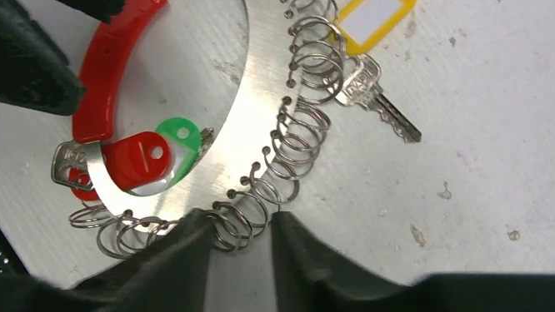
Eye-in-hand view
### What's the left-right separation from the fingertips to the red-tagged key at x=138, y=157?
4 centimetres to the left

### So is the green tag at x=177, y=128 left of the fingers, or right of them?
left

### Tell me the along-axis distance from the gripper's tips to the silver key at x=361, y=92.
5 centimetres

### What is the projected distance from the fingertips to the green tag at x=177, y=128 along the approach direction?
4 centimetres

### From the wrist camera view, how far is the yellow tag at x=383, y=3 from the fingertips?
12 centimetres

### hmm, the silver key at x=361, y=92... left of my hand or right?
right

### distance camera the red-tagged key at x=138, y=157
16 centimetres

